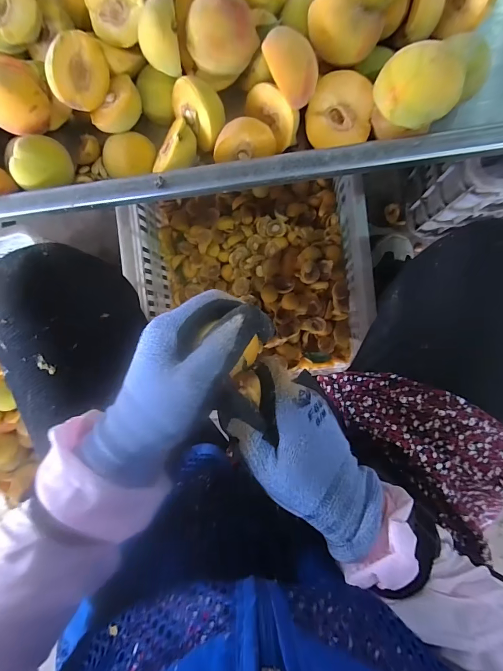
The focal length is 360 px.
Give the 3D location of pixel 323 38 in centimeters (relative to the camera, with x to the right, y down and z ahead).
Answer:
(6.0, -24.6, 29.4)

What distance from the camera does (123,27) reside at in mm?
327

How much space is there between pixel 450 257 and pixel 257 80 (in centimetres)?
23.8

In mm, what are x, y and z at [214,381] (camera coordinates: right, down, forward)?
(-22, 28, 213)

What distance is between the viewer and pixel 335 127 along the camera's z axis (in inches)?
12.78

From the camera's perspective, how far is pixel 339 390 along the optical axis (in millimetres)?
344

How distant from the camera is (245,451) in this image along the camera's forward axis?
237 mm

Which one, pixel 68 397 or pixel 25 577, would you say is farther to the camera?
pixel 68 397

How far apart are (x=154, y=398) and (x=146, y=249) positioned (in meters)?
0.42

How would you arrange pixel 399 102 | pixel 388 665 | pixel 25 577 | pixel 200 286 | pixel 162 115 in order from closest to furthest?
1. pixel 388 665
2. pixel 25 577
3. pixel 399 102
4. pixel 162 115
5. pixel 200 286

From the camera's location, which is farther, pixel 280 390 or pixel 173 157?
pixel 173 157

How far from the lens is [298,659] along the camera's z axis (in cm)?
15.1

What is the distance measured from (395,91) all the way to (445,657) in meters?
0.41

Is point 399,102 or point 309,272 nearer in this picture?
point 399,102

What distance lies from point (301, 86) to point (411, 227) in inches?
20.91

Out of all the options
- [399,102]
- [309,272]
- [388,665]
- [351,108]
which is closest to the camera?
[388,665]

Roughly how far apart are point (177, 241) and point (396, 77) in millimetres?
448

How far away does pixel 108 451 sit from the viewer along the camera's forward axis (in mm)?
220

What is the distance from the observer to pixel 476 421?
294 millimetres

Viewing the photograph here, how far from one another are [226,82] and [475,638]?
485mm

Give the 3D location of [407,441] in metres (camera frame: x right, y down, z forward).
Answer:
(0.131, 0.089, 0.298)

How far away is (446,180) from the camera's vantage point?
564 mm

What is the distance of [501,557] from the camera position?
2.422ft
